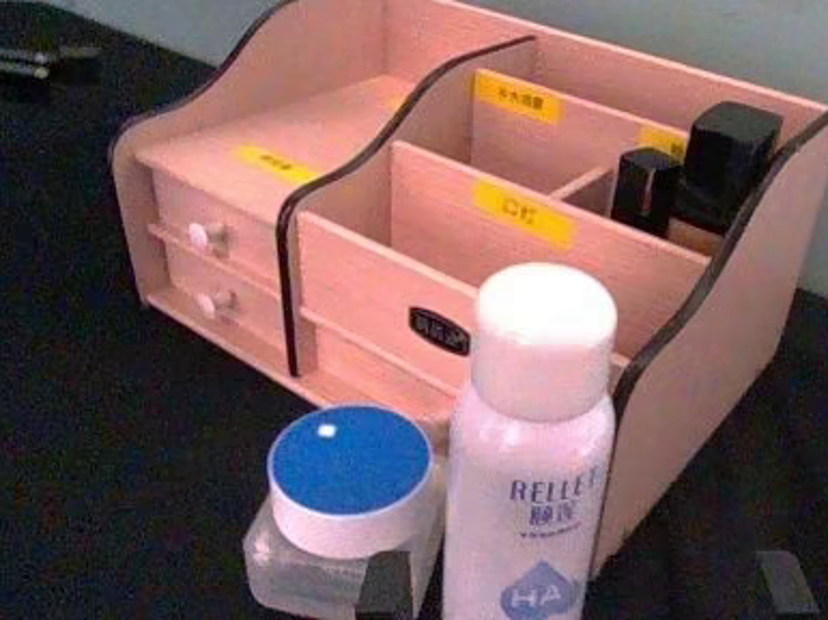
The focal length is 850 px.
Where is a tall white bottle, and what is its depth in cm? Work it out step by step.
Pixel: (532, 483)
Endpoints: (445, 482), (604, 494)
Span in pixels = √((604 − 445)² + (494 − 482)²) = 159 px
Physical span ≈ 4.3 cm
Distance = focal length × physical span / span in pixels = 850 × 4.3 / 159 = 23.0 cm
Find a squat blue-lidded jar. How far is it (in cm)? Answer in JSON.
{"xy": [351, 487], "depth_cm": 27.0}
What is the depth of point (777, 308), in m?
0.41
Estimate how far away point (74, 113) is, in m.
0.63
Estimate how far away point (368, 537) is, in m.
0.27
